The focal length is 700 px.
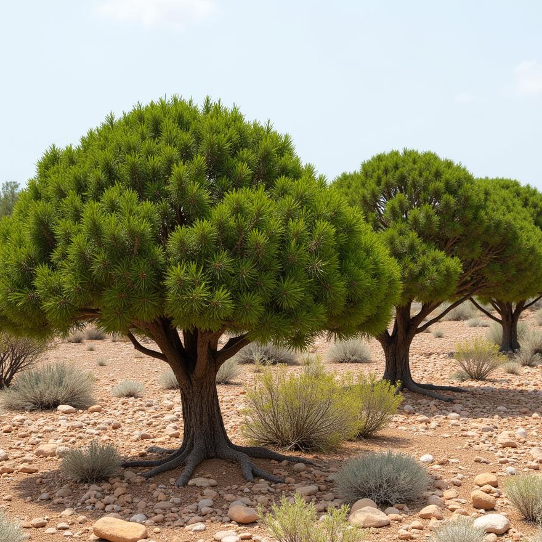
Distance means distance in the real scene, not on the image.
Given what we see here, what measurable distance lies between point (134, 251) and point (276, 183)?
1748 mm

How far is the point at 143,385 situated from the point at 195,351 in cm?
802

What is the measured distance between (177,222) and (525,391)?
10.4 meters

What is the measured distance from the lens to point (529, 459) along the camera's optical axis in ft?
29.5

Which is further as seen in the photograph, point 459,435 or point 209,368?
point 459,435

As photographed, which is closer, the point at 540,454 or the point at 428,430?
the point at 540,454

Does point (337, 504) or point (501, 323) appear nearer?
point (337, 504)

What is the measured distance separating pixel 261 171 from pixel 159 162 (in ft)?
3.82

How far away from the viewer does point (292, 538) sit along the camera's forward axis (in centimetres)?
516

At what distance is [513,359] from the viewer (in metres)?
21.0

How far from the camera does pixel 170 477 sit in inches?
310

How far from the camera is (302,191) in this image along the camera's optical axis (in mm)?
7281

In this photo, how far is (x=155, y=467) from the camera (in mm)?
8273

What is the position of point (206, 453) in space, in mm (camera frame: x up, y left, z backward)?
(-2127, 757, -8152)

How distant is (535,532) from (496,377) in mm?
12148

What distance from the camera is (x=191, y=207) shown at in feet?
23.0

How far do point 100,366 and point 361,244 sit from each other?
1350 cm

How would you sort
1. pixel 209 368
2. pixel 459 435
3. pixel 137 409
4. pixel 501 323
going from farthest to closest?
pixel 501 323 → pixel 137 409 → pixel 459 435 → pixel 209 368

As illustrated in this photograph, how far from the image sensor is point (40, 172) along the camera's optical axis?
8230 mm

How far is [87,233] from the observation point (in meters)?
6.65

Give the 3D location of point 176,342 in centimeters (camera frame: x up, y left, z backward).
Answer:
(-84, 112, -832)

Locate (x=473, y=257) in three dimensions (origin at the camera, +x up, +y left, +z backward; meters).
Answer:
(0.27, -3.91, -13.67)

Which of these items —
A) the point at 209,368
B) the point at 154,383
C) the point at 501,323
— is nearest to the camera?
the point at 209,368
